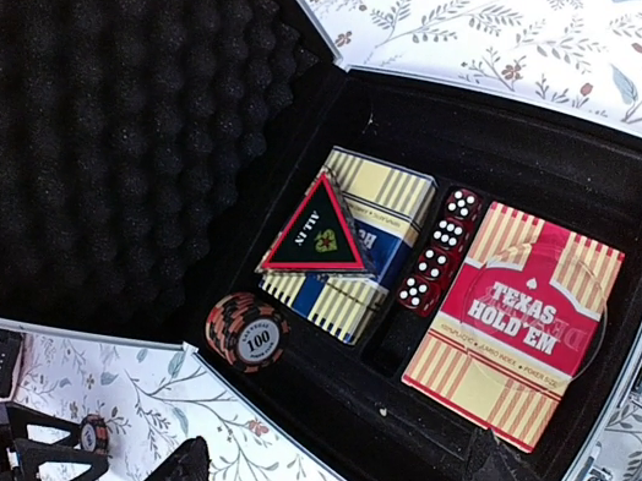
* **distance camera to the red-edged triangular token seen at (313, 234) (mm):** 210
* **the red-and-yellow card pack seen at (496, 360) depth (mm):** 153
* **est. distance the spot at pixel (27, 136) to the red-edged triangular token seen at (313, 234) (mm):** 141
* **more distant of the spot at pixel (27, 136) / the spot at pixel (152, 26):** spot at pixel (152, 26)
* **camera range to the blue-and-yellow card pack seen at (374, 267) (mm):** 196
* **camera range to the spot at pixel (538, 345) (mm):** 144
